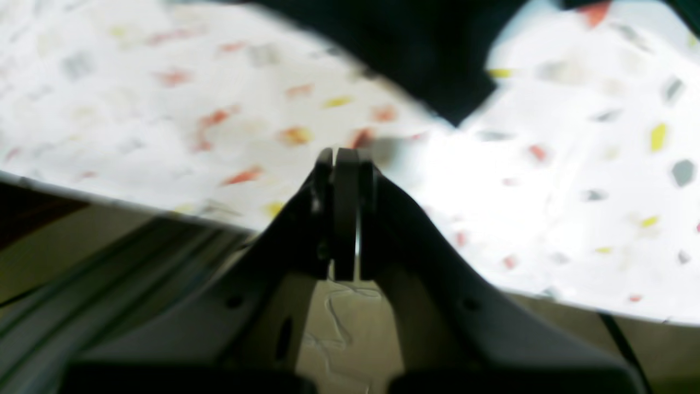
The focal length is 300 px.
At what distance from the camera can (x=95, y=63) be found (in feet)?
0.53

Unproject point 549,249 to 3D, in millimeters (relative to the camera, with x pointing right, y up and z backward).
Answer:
(106, -28, -159)

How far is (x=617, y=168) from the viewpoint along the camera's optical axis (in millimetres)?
138

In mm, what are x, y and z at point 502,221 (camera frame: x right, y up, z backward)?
(80, -13, -158)

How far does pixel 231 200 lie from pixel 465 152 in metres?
0.13

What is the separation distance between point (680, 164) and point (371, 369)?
1319 millimetres

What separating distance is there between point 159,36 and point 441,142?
5.90 inches

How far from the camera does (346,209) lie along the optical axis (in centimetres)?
8.7

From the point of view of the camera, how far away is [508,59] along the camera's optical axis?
128 millimetres

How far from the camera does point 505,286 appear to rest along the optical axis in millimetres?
171

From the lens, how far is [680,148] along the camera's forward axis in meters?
0.13

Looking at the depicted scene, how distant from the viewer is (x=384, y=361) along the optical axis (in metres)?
1.20

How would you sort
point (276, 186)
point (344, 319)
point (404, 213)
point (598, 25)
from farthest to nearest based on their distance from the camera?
point (344, 319) → point (276, 186) → point (598, 25) → point (404, 213)

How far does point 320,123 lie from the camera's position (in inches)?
6.05

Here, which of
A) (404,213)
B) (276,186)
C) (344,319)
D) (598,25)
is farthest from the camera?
(344,319)

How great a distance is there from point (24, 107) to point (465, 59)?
0.26 meters

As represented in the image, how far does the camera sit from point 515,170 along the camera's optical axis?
14.7 centimetres

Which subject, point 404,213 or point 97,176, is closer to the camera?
point 404,213

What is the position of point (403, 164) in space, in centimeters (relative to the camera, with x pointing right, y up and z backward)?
(2.7, 1.7, -15.5)

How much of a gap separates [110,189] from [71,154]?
0.102ft

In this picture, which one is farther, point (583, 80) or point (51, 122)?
point (51, 122)

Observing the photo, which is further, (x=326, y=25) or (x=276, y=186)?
(x=276, y=186)
